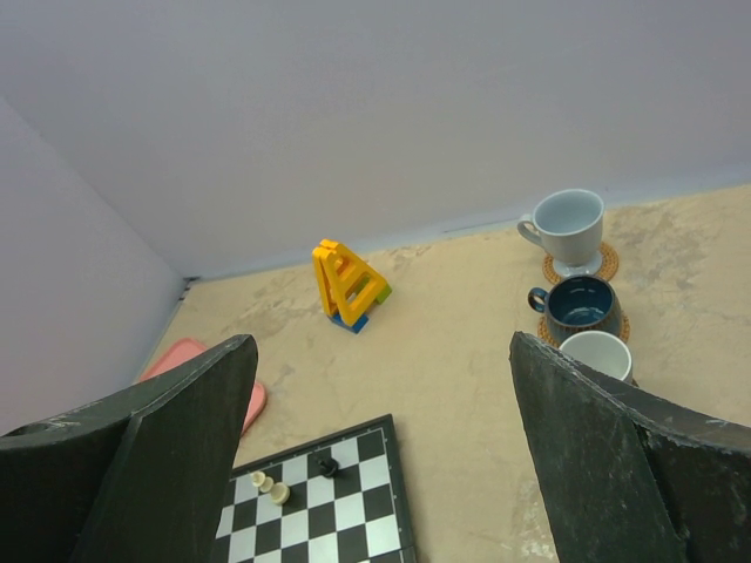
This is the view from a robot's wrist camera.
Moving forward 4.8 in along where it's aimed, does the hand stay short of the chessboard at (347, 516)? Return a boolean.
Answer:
false
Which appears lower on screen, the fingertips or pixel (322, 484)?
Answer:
pixel (322, 484)
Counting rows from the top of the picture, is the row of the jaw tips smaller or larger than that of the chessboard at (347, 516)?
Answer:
smaller
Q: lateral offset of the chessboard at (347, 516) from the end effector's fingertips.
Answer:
1.6 in to the left
